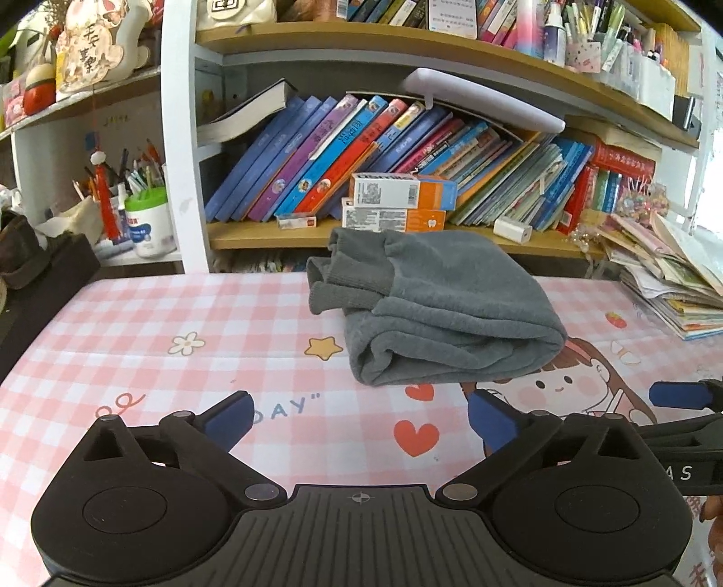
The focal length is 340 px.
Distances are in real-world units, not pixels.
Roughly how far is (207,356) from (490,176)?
454 mm

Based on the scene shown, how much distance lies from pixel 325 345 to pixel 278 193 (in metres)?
0.266

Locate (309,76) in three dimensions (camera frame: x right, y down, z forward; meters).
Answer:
(-0.097, -0.431, 0.505)

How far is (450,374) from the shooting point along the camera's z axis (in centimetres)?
28.2

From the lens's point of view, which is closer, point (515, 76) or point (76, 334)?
point (76, 334)

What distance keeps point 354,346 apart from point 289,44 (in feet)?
1.363

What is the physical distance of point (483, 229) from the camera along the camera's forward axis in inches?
20.10

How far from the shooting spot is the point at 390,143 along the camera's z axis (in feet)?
1.454

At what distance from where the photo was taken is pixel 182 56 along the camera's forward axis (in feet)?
0.877

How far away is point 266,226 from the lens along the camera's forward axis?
47.2 cm

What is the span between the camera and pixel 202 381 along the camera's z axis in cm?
26.7

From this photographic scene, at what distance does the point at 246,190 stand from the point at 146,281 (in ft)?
0.649

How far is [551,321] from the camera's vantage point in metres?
0.262

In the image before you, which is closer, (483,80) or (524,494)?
(524,494)

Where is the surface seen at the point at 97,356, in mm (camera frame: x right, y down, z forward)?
(-282, 47, 275)

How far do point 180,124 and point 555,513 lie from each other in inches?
17.83

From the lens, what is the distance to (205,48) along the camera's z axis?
0.303 meters

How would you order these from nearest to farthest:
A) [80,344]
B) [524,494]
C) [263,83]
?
[524,494] → [80,344] → [263,83]

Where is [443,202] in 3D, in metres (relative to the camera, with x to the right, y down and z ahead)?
(0.112, -0.152, 0.442)

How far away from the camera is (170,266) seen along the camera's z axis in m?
0.489

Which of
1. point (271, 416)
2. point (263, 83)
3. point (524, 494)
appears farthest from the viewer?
point (263, 83)

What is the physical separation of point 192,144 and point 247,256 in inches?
8.40

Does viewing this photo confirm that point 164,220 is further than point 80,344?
Yes
